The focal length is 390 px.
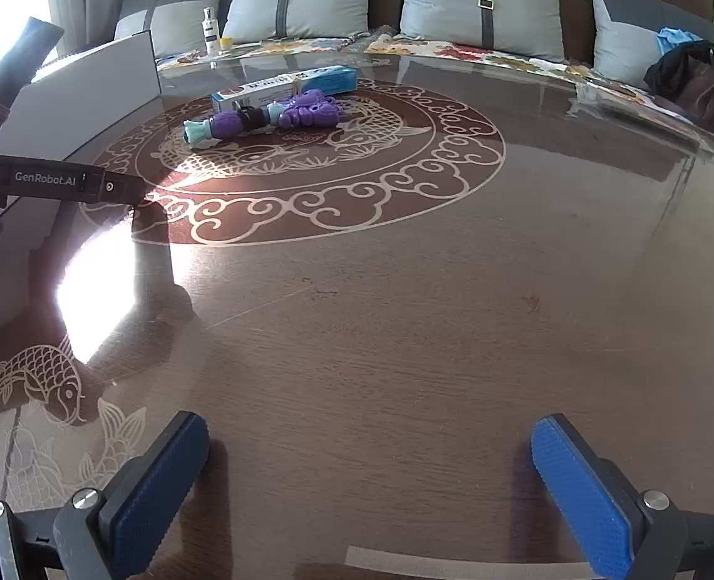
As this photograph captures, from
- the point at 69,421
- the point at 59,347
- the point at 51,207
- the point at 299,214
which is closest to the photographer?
the point at 69,421

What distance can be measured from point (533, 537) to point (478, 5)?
4.427 ft

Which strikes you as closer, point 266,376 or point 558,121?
point 266,376

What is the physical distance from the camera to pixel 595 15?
924 millimetres

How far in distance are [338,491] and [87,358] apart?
119 mm

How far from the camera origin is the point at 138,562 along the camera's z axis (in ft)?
0.186

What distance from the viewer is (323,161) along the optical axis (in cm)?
24.4

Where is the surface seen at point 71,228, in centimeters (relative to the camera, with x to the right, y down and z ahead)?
(-19.5, -4.4, 20.9)

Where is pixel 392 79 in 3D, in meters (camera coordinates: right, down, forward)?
(0.040, -0.248, 0.405)

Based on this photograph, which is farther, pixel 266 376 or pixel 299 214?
pixel 299 214

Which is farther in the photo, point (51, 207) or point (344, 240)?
point (51, 207)

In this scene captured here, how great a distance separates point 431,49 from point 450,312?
3.482 feet

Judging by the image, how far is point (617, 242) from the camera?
182 millimetres

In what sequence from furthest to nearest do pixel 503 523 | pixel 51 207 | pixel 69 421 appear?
pixel 51 207, pixel 69 421, pixel 503 523

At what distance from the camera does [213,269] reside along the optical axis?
0.560ft

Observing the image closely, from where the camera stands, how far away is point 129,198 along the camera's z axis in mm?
204

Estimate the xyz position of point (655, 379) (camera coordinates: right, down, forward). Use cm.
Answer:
(12.2, 3.5, 12.0)

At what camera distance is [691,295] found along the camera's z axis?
152 mm

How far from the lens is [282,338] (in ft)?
0.464

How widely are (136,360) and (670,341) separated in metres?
0.232

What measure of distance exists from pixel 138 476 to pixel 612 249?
22.9 cm

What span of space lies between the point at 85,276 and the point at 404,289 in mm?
168

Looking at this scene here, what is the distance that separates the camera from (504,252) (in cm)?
17.5
